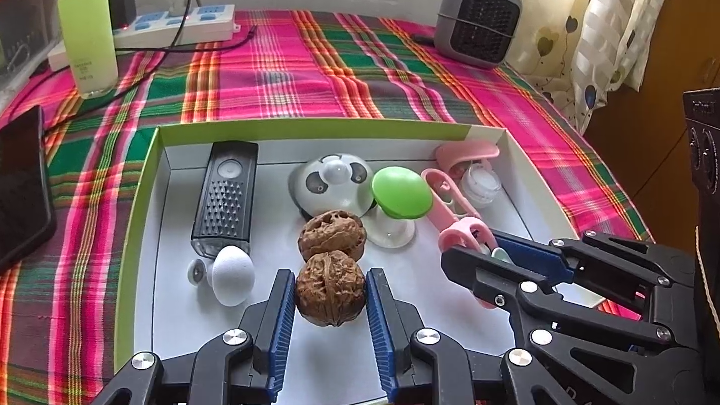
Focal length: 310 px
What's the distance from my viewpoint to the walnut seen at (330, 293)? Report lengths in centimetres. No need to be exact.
The walnut seen at (330, 293) sits about 11 centimetres away.
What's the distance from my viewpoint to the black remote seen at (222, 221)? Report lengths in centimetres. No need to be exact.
The black remote seen at (222, 221) sits about 13 centimetres away.
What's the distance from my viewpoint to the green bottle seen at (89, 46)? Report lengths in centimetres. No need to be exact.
The green bottle seen at (89, 46) sits about 18 centimetres away.
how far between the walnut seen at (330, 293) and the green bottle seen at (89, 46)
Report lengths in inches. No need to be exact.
Estimated: 11 inches.
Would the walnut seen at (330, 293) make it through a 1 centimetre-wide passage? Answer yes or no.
no
